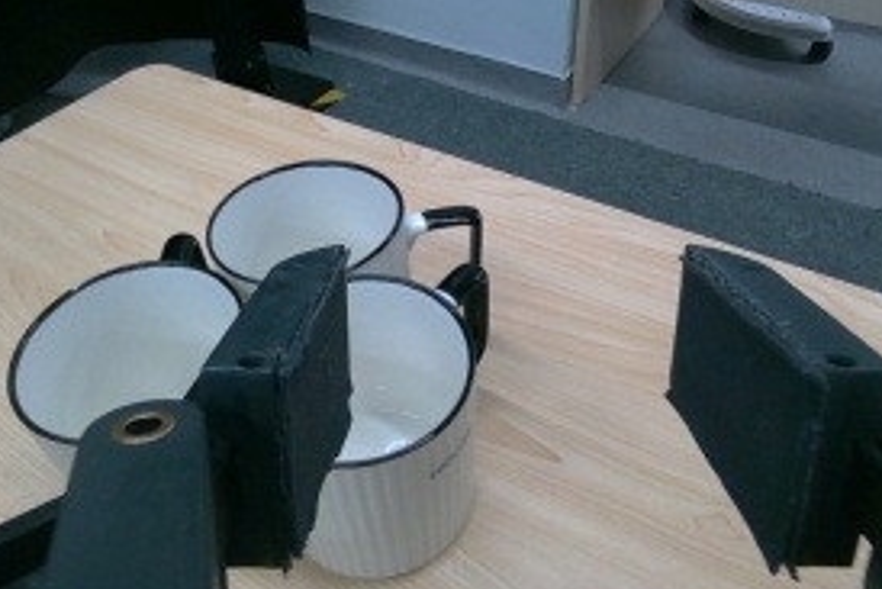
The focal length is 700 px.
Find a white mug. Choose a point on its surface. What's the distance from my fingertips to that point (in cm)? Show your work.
Where the fingertips would meet: at (510, 294), depth ≈ 11.2 cm
White mug: at (397, 494), depth ≈ 24.0 cm
Forward = object depth - fingertip depth = 24.0 - 11.2 = 12.8 cm
Right of the fingertips ≈ -2.9 cm
Down from the fingertips ≈ 7.6 cm
Total distance = √(forward² + right² + down²) = √(12.8² + (-2.9)² + 7.6²) = 15.2 cm
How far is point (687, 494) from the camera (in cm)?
31.4
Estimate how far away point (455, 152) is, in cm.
155.0
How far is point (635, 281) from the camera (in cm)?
41.2
